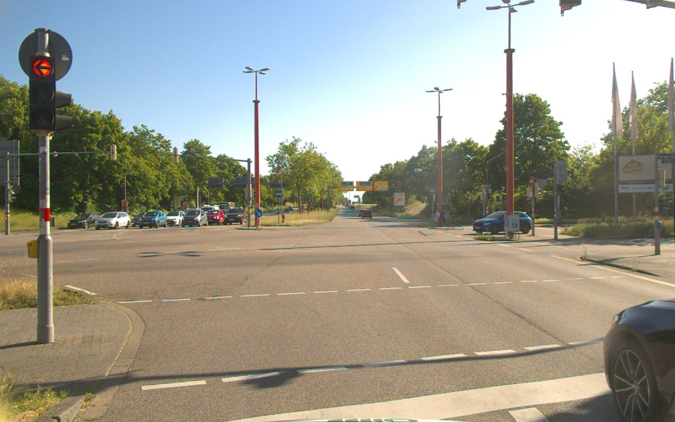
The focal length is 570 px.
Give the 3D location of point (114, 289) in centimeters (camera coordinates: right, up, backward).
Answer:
(-453, -154, -1122)

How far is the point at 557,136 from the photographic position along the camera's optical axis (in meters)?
64.6

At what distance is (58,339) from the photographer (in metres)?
6.82

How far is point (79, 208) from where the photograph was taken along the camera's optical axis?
66.7 meters

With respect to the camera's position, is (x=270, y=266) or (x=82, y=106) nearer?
(x=270, y=266)

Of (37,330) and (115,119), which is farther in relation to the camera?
(115,119)

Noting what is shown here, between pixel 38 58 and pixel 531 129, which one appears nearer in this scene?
pixel 38 58

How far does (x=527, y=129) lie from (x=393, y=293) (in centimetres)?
5821

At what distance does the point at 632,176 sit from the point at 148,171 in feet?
198

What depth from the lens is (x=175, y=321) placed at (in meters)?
8.06

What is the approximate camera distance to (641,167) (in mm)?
34672

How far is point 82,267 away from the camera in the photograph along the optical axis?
15.0 metres

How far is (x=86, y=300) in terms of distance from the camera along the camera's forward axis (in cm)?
958

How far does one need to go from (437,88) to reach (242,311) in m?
48.1

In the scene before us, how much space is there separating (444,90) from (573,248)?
34147 millimetres

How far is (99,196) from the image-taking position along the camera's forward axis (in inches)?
2842

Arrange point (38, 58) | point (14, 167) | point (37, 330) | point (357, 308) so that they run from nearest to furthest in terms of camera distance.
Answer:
point (38, 58) → point (37, 330) → point (357, 308) → point (14, 167)

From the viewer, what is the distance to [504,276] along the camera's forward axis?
13.6 meters

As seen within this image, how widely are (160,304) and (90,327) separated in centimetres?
191

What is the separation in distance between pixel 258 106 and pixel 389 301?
40085 millimetres

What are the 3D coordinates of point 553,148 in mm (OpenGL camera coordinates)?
(22874, 6128, -61595)

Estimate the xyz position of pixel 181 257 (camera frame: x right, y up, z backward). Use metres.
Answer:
(-5.12, -1.51, -18.01)

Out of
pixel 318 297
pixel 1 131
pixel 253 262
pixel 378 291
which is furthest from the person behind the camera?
pixel 1 131
